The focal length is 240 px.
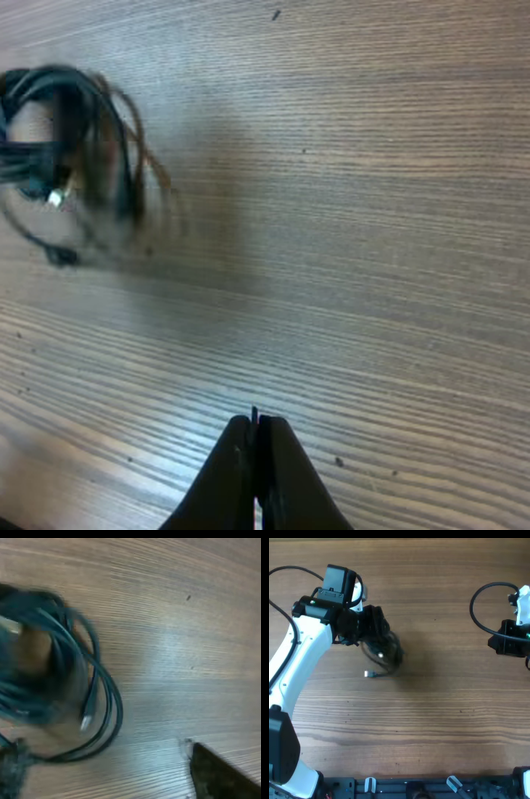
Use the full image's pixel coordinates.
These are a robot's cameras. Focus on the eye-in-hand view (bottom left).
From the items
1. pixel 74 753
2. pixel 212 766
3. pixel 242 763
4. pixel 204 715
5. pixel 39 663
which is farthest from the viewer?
pixel 242 763

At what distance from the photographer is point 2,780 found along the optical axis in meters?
0.070

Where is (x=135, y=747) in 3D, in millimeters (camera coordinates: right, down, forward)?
(6, 95, 283)

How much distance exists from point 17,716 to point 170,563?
22.1cm

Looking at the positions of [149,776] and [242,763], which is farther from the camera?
[242,763]

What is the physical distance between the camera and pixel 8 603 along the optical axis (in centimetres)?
18.3

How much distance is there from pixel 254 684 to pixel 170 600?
214 millimetres

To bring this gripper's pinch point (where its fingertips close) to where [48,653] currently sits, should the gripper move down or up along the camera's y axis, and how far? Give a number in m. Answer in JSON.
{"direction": "up", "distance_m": 0.047}

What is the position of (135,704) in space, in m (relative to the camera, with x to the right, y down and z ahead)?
(0.006, 0.041, 0.271)

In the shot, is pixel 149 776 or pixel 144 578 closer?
pixel 144 578

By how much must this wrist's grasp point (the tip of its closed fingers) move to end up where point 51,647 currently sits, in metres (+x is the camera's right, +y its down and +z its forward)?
(-0.063, -0.053, 0.114)

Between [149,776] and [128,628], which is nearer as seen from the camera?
[128,628]

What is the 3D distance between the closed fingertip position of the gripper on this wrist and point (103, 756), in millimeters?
180

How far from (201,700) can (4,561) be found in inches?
10.87

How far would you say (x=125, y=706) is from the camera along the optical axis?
0.264 m

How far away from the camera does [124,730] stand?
27.0cm

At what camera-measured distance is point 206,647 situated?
0.312 m

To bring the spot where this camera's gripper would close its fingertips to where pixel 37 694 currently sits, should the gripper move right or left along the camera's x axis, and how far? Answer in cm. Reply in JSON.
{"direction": "left", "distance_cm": 7.7}

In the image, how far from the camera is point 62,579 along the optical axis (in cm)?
20.3

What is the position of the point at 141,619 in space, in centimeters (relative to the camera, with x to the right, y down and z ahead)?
(1.1, -5.2, 25.3)

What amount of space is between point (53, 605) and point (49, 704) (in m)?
0.092

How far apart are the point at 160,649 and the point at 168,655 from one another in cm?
1.4

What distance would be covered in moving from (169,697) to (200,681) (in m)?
0.053

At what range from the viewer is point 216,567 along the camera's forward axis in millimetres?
294

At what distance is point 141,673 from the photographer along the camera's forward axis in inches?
10.48

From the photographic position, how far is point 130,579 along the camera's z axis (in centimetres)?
23.8

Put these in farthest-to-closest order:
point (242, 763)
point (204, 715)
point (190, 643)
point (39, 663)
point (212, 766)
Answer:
point (242, 763)
point (204, 715)
point (190, 643)
point (39, 663)
point (212, 766)
